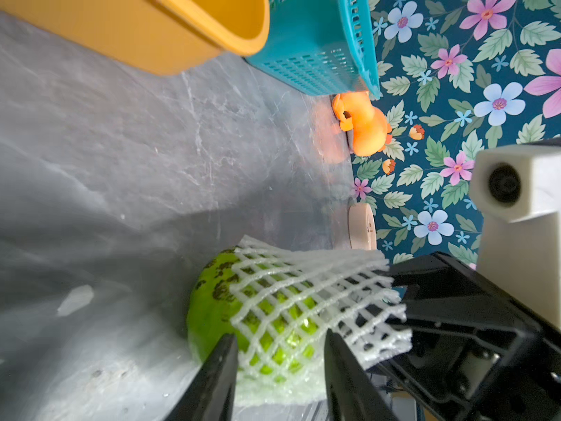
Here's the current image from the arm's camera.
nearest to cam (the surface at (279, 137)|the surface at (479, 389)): surface at (479, 389)
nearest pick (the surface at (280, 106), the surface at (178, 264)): surface at (178, 264)
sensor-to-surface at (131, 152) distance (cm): 13
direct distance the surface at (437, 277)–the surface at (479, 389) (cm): 5
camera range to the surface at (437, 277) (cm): 14
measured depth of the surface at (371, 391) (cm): 7
